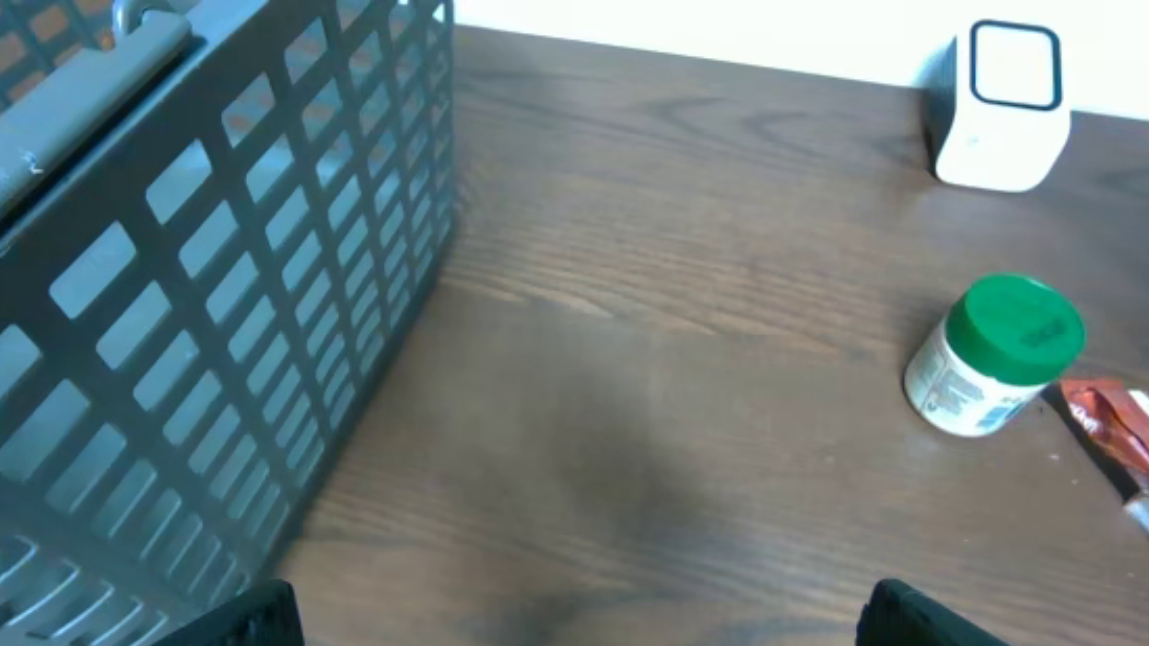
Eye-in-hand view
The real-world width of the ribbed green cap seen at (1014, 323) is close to 64 millimetres.
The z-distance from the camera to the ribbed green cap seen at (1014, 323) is 372 millimetres.
